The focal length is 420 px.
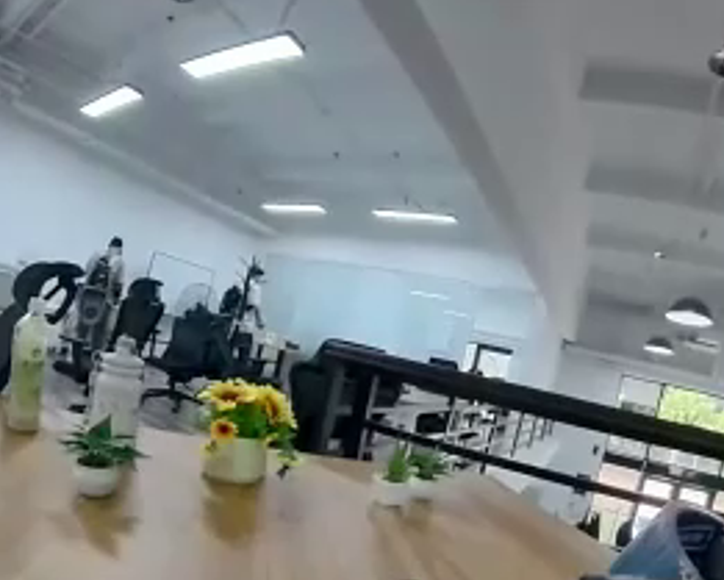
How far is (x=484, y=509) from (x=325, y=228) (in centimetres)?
571.8

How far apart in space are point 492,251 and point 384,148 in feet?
6.417

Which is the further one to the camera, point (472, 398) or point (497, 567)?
point (472, 398)

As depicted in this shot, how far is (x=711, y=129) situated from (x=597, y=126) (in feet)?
3.490

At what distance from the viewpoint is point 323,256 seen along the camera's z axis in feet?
20.392

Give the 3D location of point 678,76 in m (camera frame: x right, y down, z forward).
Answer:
(2.324, -1.869, 2.643)

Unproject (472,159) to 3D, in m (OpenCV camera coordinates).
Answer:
(0.570, -0.728, 2.253)

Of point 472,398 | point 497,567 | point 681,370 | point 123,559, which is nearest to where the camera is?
point 123,559

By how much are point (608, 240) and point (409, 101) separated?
3025 millimetres

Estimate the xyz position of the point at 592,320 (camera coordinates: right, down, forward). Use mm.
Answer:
(3153, 336, 5225)

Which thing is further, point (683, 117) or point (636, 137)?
point (636, 137)

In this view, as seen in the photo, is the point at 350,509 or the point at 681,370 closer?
the point at 350,509

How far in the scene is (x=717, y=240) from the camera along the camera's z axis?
3.949 meters

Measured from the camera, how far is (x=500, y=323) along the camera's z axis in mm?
5335

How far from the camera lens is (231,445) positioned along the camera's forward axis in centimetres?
66.5

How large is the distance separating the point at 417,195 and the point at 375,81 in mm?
2142

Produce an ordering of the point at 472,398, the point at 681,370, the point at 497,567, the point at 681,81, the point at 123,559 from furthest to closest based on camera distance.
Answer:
the point at 681,370
the point at 681,81
the point at 472,398
the point at 497,567
the point at 123,559

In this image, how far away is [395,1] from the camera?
4.508 ft

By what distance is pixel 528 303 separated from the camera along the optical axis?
209.00 inches

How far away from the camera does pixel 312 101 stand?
4.605m

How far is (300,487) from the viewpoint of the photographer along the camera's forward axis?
71.3cm

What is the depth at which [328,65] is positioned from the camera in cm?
394.3

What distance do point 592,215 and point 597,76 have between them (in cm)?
206.0
